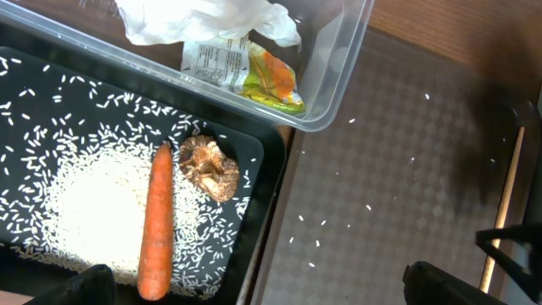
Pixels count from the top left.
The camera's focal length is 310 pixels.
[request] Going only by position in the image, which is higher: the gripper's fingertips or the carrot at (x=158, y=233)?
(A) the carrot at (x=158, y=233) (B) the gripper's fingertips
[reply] (A)
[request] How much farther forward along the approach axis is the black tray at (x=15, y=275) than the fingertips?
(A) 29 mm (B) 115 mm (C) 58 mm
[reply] (B)
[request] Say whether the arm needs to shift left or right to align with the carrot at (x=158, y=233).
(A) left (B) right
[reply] (A)
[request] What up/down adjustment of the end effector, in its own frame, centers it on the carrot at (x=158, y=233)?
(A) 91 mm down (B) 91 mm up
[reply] (A)
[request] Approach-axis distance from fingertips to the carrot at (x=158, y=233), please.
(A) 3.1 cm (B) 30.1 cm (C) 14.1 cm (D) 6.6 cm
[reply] (C)
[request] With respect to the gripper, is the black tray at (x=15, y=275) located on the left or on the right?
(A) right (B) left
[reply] (B)
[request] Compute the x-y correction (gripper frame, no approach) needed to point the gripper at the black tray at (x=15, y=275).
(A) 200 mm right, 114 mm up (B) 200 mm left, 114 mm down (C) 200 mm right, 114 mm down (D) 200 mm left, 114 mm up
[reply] (B)
